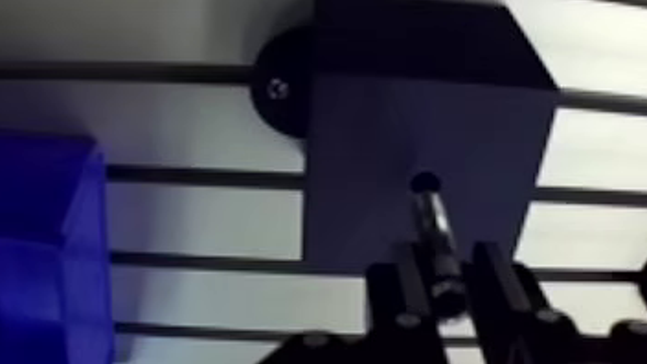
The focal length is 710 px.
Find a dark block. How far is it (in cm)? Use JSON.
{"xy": [434, 91], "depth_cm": 20.2}
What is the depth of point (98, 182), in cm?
29.4
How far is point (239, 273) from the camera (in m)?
0.338
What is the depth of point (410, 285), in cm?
15.3
